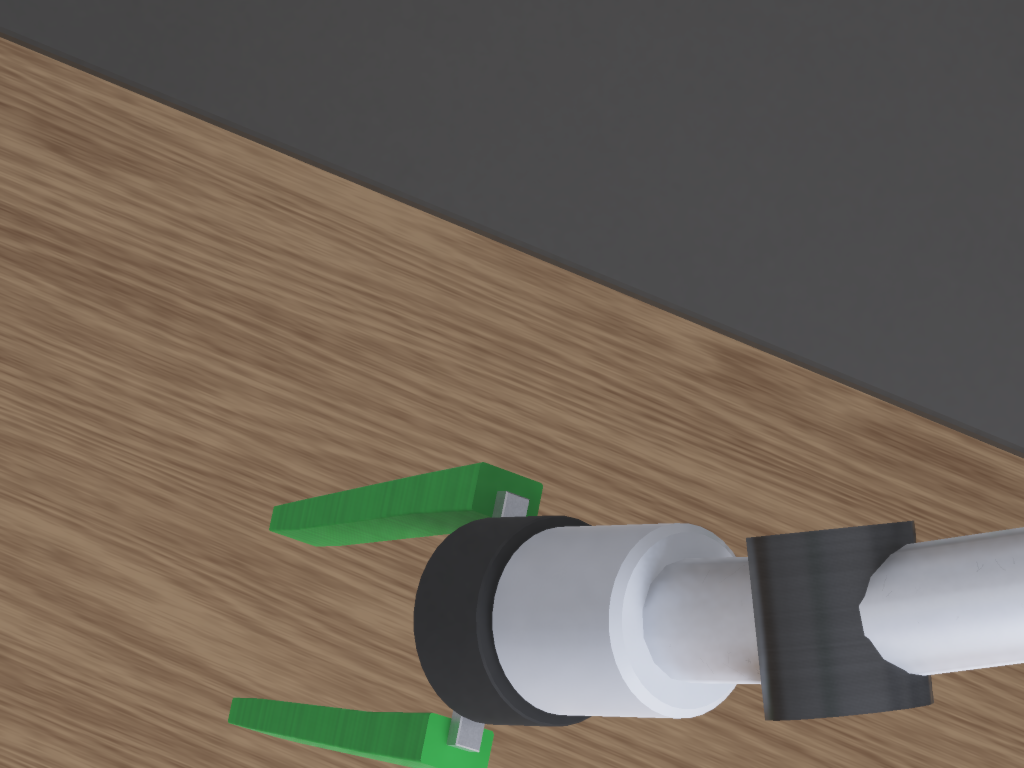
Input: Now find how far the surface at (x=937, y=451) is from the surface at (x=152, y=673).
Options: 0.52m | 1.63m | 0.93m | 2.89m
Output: 0.52m
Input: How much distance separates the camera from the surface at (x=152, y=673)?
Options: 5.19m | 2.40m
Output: 2.40m
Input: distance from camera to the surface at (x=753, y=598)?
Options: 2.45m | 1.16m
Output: 1.16m
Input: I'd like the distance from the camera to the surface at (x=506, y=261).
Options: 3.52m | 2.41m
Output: 2.41m
